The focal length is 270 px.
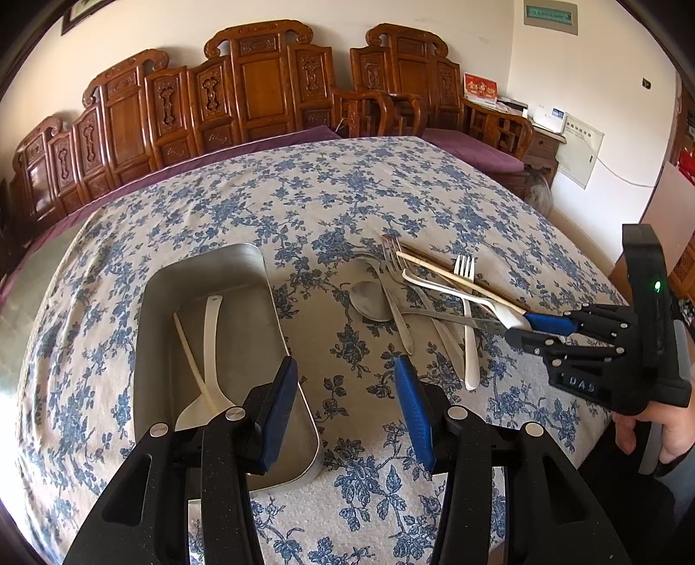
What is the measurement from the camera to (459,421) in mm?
68

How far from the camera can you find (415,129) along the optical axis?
764mm

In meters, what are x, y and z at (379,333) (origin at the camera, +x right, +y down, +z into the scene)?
(0.029, 0.034, 0.238)

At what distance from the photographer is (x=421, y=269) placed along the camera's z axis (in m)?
0.295

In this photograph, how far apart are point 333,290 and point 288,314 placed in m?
0.053

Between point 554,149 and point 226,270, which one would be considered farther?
point 554,149

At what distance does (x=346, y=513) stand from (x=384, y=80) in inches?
62.51

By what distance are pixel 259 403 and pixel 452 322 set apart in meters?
0.206

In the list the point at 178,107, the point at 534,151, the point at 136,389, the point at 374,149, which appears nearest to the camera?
the point at 136,389

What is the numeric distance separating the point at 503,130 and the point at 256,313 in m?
1.478

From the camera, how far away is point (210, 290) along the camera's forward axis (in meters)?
0.257

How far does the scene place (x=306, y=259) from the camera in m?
0.304

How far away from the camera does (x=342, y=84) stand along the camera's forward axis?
3.451 feet

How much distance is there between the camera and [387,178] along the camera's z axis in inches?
18.19

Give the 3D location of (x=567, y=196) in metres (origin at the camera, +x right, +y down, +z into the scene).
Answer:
(1.463, -0.662, 1.229)

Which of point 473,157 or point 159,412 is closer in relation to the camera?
point 159,412

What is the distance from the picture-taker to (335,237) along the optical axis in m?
0.333
